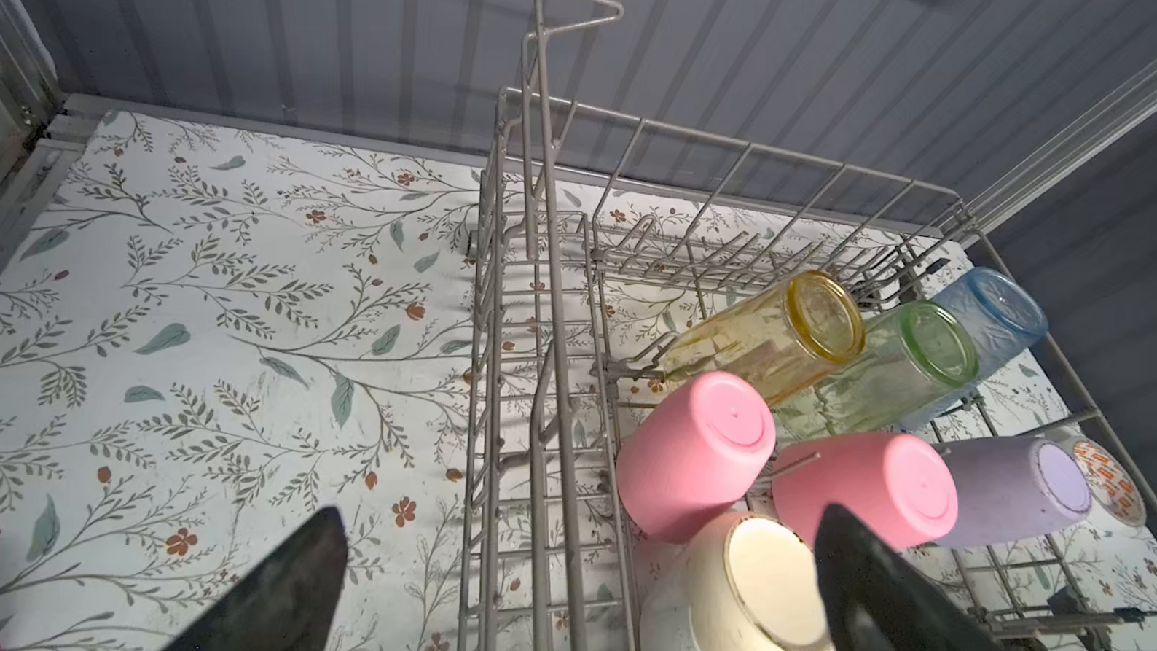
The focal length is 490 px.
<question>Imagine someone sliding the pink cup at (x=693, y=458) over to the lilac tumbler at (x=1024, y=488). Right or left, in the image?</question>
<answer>right</answer>
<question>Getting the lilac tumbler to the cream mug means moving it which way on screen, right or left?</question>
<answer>left</answer>
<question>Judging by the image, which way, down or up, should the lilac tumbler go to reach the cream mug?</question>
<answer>down</answer>
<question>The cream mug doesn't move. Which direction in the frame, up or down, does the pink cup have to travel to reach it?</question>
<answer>down</answer>
